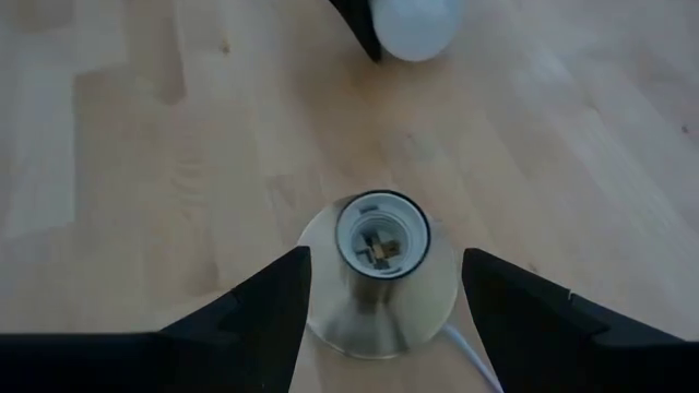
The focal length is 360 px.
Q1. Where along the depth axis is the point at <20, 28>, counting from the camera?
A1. about 12.5 inches

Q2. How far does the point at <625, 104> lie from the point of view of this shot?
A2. about 11.0 inches

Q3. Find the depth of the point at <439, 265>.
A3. about 8.6 inches

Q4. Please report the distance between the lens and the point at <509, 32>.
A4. about 12.4 inches

